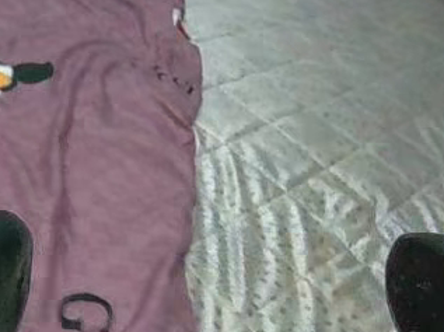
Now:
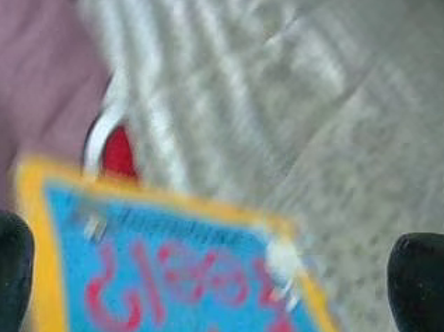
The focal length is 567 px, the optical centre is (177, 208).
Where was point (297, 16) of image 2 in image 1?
[388, 212]
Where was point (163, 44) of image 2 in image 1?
[250, 276]
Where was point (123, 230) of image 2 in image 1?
out of view
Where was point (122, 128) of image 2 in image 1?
out of view
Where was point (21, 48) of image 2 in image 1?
[135, 328]
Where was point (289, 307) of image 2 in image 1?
out of view
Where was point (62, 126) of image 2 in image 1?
out of view
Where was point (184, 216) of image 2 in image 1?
out of view
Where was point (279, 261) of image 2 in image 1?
out of view
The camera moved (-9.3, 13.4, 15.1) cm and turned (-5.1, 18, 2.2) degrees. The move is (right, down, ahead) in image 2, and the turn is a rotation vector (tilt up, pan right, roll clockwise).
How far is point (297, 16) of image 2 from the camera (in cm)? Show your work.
Match in image 1: (388, 212)
Lens distortion: small
Without the rotation = (388, 212) rotated by (5.1, -18, -2.2) degrees = (200, 158)
Shift in y = 158 - 16 = 142 px
Pixels from centre = 158 - 208 = -50 px
Depth = (focal length * move down - pixels from centre * move ahead) / shift = (567 * 13.4 - (-50) * 15.1) / 142 = (7597.8 - (-755)) / 142 = 8352.8 / 142 = 58.8 cm
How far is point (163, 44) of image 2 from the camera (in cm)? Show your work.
Match in image 1: (250, 276)
Lens distortion: small
Without the rotation = (250, 276) rotated by (5.1, -18, -2.2) degrees = (72, 226)
Shift in y = 226 - 44 = 182 px
Pixels from centre = 226 - 208 = 18 px
Depth = (focal length * move down - pixels from centre * move ahead) / shift = (567 * 13.4 - 18 * 15.1) / 182 = (7597.8 - 271.8) / 182 = 7326 / 182 = 40.3 cm
